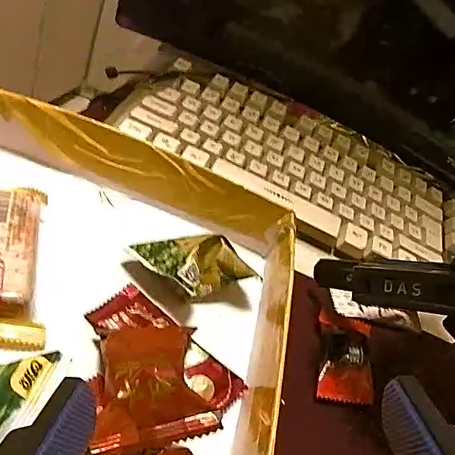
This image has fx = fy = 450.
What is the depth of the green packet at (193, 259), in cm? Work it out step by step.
Real size ~ 3.5 cm
Opposite edges: (190, 237), (199, 299)
Apparent size = sqrt((199 - 190)**2 + (299 - 237)**2) = 63 px
Depth = focal length * real size / apparent size = 450 * 3.5 / 63 = 25.0 cm
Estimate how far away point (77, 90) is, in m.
1.60
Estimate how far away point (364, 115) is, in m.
0.39
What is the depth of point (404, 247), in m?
0.34
